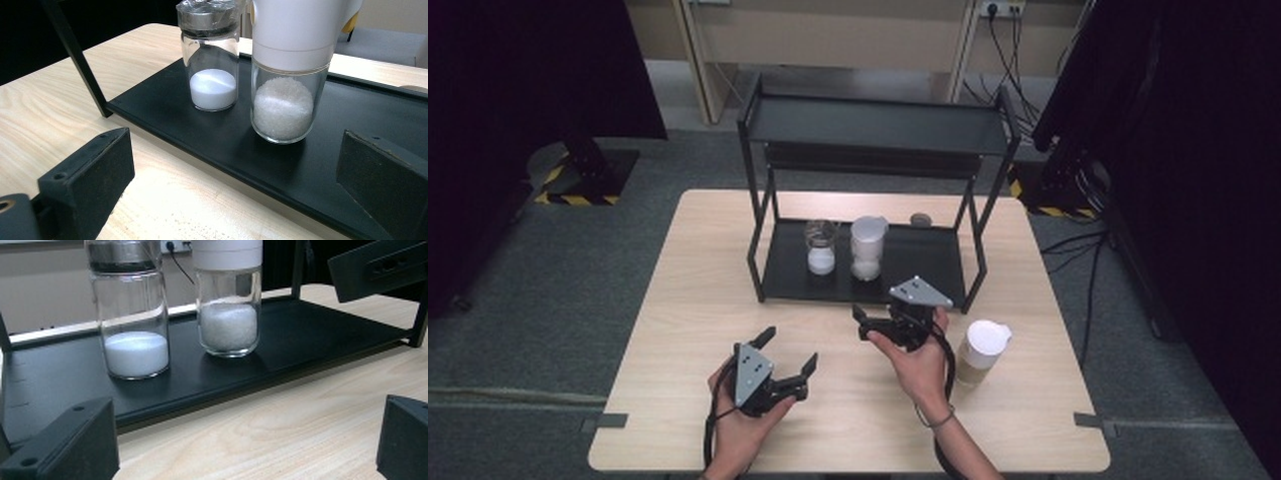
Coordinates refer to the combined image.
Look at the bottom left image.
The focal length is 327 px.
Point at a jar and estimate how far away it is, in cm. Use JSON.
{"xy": [129, 305], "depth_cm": 24.3}
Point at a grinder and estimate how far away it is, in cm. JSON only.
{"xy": [227, 284], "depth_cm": 26.7}
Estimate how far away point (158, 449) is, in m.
0.21
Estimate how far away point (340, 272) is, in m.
0.16
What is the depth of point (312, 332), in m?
0.37
